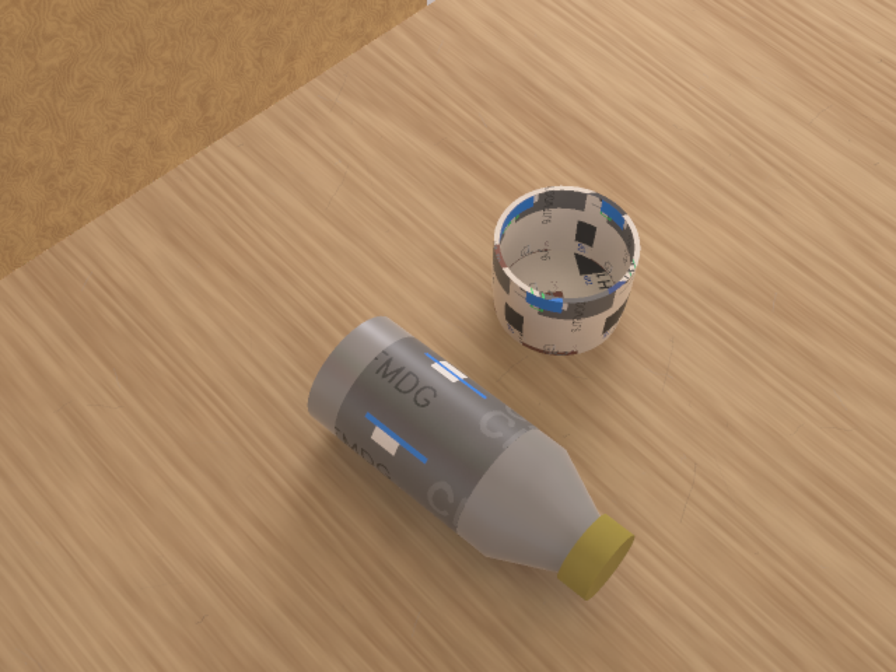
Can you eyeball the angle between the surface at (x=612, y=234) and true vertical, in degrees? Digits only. 1
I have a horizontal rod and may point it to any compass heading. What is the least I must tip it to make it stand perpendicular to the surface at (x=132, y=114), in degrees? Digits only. 0
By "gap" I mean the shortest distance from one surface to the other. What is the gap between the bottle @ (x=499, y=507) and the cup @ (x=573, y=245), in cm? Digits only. 4.1
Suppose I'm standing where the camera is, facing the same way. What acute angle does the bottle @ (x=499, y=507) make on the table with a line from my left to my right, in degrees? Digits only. 41
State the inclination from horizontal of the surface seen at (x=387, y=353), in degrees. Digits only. 9
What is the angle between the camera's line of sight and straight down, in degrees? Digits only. 33
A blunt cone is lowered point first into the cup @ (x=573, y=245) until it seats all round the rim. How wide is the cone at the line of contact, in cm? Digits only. 5.6
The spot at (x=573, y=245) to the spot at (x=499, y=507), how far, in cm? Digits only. 15.7
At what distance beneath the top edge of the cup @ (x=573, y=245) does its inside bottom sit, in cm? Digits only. 4.0
